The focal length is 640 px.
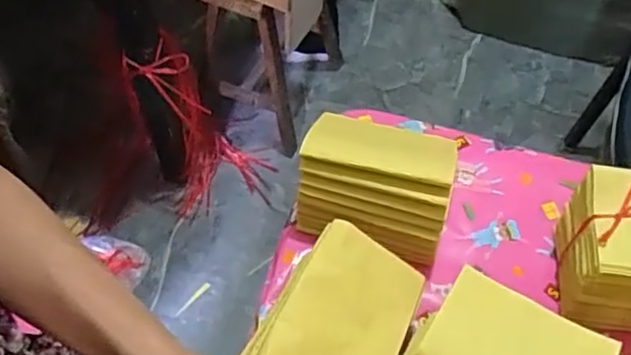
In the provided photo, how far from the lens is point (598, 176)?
2.141ft

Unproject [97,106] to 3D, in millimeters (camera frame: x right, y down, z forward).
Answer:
(-596, -195, 1768)

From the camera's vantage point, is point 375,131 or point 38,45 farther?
point 38,45

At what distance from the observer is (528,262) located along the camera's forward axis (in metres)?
0.73

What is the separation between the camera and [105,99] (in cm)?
175.9

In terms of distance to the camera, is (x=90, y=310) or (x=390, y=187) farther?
(x=390, y=187)

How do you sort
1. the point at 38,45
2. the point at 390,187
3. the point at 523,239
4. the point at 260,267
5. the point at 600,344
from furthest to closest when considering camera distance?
the point at 38,45, the point at 260,267, the point at 523,239, the point at 390,187, the point at 600,344

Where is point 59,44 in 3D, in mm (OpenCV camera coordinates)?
(-693, -362, 1742)

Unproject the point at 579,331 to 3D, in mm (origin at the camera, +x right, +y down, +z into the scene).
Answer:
(239, 138, 573)

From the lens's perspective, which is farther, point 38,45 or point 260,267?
point 38,45

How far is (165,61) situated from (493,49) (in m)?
1.03

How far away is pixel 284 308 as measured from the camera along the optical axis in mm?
571

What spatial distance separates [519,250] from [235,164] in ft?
3.40

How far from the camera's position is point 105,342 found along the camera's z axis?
38.4cm

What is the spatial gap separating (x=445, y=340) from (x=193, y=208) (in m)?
1.11

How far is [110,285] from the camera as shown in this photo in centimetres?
40.5

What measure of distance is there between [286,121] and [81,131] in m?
0.58

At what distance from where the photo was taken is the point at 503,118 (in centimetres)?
178.7

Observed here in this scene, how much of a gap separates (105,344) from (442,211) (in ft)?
1.24

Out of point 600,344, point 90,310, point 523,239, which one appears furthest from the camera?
point 523,239

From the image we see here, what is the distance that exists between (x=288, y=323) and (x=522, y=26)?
1537 mm

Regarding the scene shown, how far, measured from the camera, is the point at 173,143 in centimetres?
140.9

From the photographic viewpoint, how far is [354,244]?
2.026 feet
